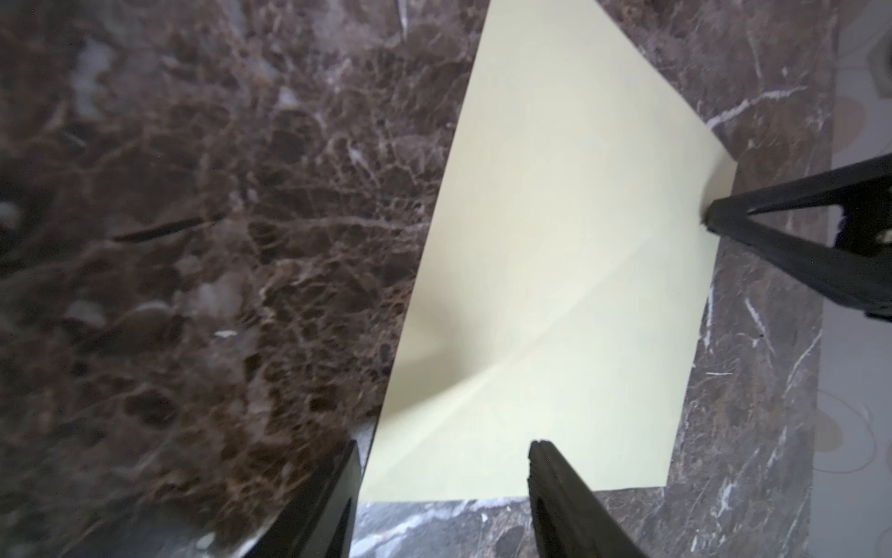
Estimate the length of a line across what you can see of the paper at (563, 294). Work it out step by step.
Actual size: about 19.9 cm
Opposite edges: (510, 496), (630, 42)
Size in the image = sqrt((630 - 510)^2 + (496 - 42)^2) = 470 px
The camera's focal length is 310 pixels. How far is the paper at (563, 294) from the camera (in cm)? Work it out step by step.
Distance = focal length * actual size / size in the image = 310 * 19.9 / 470 = 13.1 cm
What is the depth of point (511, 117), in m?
0.118
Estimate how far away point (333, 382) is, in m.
0.094
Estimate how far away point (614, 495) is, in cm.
16.9
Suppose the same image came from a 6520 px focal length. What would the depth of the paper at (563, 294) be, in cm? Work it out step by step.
Distance = focal length * actual size / size in the image = 6520 * 19.9 / 470 = 276.1 cm
